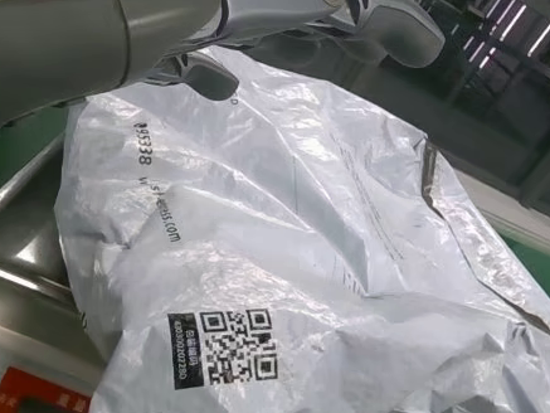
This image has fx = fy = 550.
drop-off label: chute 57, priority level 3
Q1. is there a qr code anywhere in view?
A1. yes, there's a qr code in the picture.

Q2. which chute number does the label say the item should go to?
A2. the label says it should go to chute 57.

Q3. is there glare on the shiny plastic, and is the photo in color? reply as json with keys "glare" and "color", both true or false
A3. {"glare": true, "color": true}

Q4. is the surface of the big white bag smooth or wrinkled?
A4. wrinkled and creased

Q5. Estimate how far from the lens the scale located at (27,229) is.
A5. 0.27 m.

